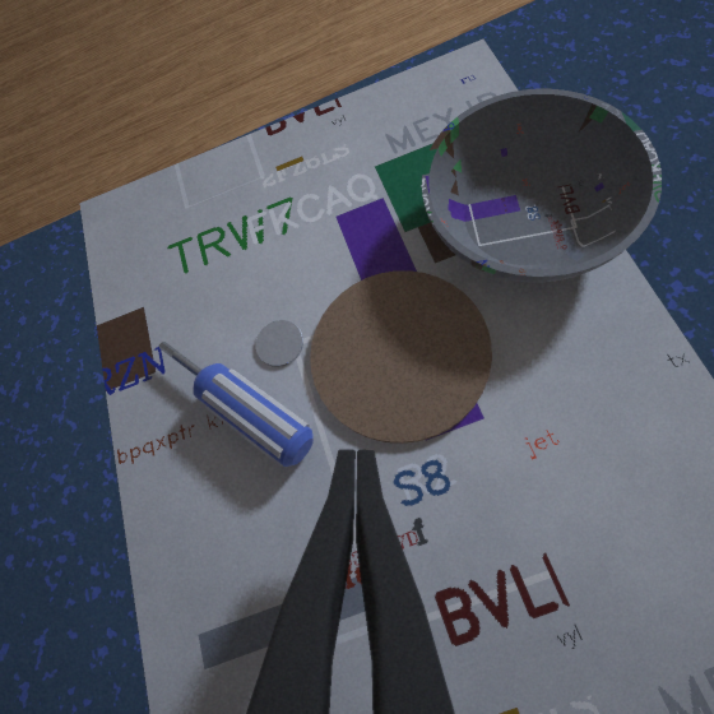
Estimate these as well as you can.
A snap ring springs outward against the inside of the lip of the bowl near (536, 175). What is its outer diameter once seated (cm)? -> 9.4
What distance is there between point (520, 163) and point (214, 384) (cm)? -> 19.0
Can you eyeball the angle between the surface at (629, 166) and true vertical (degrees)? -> 26
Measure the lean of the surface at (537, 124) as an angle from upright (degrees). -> 32
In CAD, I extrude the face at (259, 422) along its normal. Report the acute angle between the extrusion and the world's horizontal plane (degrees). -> 82
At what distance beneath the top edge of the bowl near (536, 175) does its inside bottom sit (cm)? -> 2.7
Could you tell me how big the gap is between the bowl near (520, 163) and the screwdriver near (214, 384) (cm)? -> 10.0
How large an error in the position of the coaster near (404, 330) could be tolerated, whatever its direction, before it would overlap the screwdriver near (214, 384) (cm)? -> 1.2
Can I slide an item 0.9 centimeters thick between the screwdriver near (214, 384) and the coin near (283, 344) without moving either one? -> yes
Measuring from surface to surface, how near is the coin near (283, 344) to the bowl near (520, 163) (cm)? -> 8.1
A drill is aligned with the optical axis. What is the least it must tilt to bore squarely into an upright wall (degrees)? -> 69
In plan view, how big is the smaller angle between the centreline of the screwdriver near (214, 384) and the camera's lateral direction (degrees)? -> 36
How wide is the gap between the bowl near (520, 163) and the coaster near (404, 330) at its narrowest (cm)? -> 1.4
